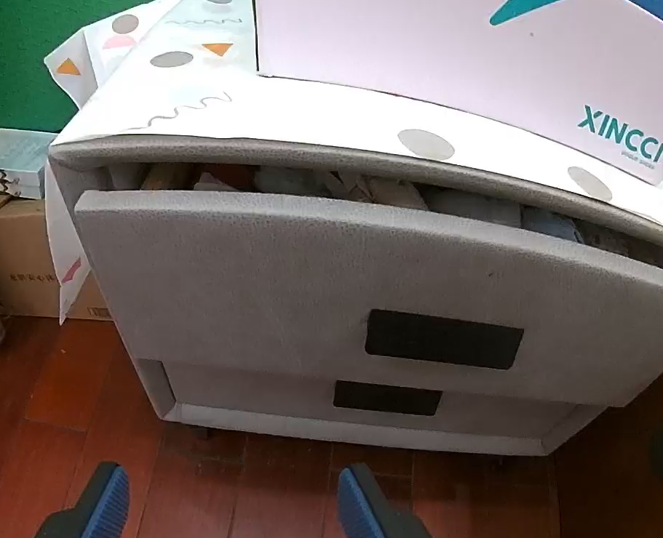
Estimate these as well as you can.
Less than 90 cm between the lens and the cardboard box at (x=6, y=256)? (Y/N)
Y.

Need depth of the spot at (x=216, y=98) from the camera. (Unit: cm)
The depth of the spot at (x=216, y=98) is 24.6 cm.

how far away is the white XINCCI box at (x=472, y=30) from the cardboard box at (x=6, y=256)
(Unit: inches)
The actual distance between the cardboard box at (x=6, y=256) and the white XINCCI box at (x=472, y=30) is close to 26.1 in.

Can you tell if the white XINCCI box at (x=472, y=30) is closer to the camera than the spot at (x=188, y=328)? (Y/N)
Y.

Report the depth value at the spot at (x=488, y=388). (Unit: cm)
The spot at (x=488, y=388) appears at a camera distance of 32.9 cm.

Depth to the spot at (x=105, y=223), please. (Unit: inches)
Seen from the camera, the spot at (x=105, y=223) lies at a depth of 8.7 in.

